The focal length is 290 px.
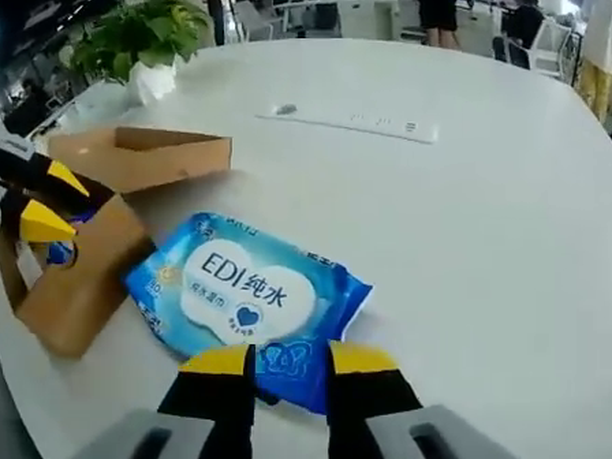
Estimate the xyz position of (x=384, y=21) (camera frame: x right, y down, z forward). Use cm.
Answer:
(85.3, -213.5, 232.6)

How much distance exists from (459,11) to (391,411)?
2.970 m

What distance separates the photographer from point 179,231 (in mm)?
242

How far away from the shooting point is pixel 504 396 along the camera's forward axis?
14.7 cm

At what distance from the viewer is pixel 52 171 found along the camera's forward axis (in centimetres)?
16.5

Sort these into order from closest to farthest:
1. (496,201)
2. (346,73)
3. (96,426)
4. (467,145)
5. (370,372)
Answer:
(370,372) → (96,426) → (496,201) → (467,145) → (346,73)

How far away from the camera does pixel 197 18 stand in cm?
56.3

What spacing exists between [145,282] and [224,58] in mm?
921

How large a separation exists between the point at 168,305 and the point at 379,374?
0.176 m

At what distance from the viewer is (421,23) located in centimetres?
196.8

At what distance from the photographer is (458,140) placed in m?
0.353

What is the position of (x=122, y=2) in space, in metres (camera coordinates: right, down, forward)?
(-3.837, -4.849, 3.701)

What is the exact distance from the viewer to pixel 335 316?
0.186m

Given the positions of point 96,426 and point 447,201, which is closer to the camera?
point 96,426

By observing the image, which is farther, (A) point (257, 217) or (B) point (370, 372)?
(A) point (257, 217)

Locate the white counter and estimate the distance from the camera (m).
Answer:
(506, 211), 0.261 m

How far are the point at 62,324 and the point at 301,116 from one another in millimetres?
432

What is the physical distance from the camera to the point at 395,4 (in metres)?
2.216
